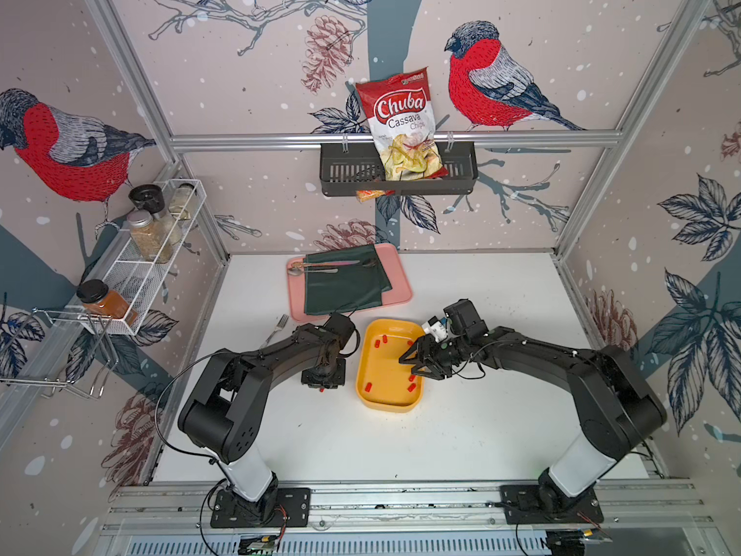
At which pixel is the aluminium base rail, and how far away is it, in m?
(669, 505), 0.756 m
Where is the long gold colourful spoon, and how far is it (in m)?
(295, 264), 1.192 m
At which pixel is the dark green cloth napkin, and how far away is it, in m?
(335, 289), 1.134 m
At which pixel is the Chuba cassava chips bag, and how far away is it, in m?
(399, 107), 0.828 m
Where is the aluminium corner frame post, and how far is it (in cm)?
(115, 30), 74.0 cm
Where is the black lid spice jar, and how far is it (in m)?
(145, 197), 0.746 m
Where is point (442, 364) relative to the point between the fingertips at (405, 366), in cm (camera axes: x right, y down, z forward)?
7.7, -2.3, -7.2
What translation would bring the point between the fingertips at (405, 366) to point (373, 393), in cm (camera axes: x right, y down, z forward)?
-7.8, 7.7, 3.8
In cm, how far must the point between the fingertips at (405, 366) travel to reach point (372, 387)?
11.7
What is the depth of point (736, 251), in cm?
67.0
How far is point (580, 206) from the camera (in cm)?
113.2
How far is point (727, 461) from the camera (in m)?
0.692
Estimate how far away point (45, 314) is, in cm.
60.3
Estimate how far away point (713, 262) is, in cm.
71.3
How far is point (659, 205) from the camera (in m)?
0.839
